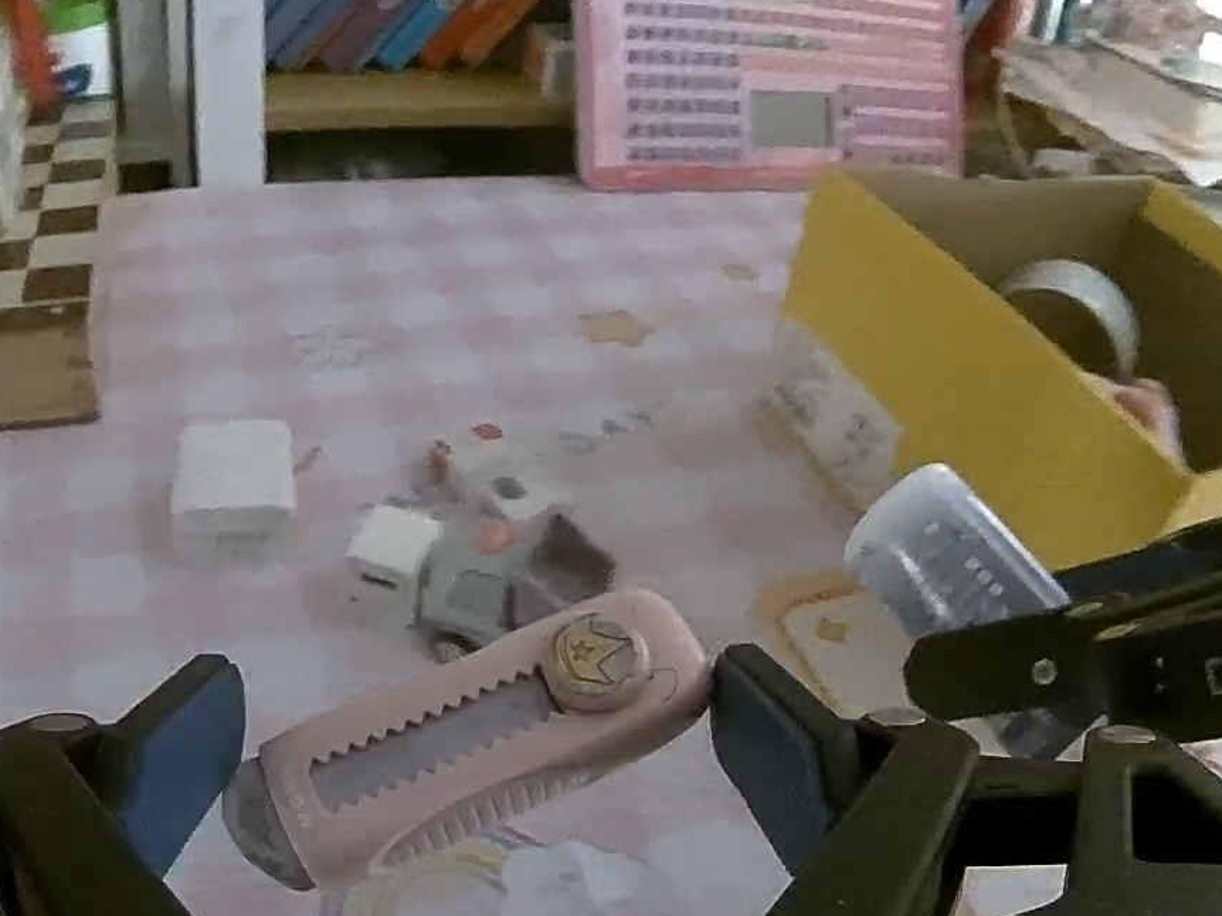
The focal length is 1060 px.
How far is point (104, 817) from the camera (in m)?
0.081
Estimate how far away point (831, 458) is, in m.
0.435
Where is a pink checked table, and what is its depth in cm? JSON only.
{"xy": [226, 288], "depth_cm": 52.4}
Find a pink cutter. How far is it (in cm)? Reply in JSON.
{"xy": [481, 735], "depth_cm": 14.0}
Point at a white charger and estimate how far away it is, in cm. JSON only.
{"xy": [236, 489], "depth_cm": 36.1}
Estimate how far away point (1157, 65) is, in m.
0.704
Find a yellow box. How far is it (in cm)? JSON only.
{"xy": [1019, 359], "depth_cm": 32.1}
